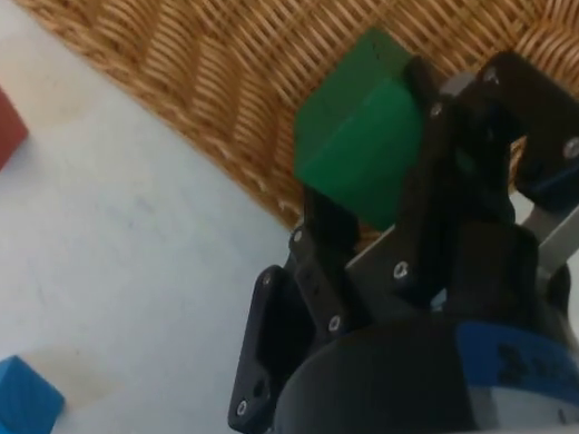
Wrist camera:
Judging from the image, how far is the surface at (x=96, y=193) from the surface at (x=185, y=50)? 120 mm
Judging from the image, how far is the surface at (x=214, y=124) from the surface at (x=202, y=421)? 269 mm
Judging from the image, how far is the surface at (x=7, y=94) from the surface at (x=288, y=101)? 147 mm
Farther one, the surface at (x=15, y=242) or the surface at (x=288, y=101)? the surface at (x=15, y=242)
